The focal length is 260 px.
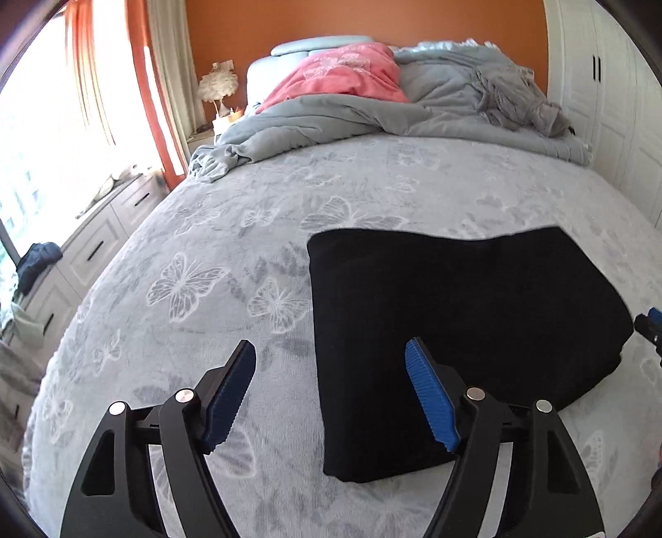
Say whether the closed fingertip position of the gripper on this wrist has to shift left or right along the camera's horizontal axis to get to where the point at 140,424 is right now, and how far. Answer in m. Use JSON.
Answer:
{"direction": "left", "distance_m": 0.064}

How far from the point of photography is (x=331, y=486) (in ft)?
0.465

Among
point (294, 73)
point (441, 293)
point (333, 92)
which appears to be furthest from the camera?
point (294, 73)

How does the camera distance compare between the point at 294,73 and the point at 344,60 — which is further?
the point at 294,73

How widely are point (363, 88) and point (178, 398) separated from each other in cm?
97.6

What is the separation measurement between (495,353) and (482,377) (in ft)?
0.086

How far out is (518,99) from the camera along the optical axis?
2.128ft

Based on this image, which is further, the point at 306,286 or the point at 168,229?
the point at 168,229

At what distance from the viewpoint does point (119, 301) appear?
0.296 meters

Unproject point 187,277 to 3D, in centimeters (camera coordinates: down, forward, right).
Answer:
(-0.2, 31.8, -20.2)

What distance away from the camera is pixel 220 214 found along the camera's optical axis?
17.12 inches

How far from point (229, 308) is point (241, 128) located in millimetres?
706

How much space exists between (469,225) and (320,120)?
550mm

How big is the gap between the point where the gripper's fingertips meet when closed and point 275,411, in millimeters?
105

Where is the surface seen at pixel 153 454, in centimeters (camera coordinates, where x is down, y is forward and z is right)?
(16.2, 15.1, -16.5)

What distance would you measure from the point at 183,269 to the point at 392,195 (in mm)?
361

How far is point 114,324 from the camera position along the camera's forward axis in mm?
263

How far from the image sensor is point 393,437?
0.139 meters

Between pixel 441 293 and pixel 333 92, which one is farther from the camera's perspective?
pixel 333 92

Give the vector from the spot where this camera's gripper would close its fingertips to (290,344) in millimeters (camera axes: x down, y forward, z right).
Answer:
(27, 104, -39)

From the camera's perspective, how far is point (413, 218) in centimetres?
37.0

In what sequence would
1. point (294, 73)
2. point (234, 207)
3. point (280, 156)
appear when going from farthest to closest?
point (294, 73) > point (280, 156) > point (234, 207)

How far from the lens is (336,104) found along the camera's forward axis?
0.652 metres

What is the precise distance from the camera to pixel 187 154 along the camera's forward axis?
4.328 feet

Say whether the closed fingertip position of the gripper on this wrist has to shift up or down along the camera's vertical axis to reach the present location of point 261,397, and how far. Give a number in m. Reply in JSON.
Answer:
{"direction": "down", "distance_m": 0.067}

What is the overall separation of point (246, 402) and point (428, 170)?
546 millimetres

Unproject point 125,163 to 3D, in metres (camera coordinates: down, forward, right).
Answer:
(-0.682, 1.039, -1.233)
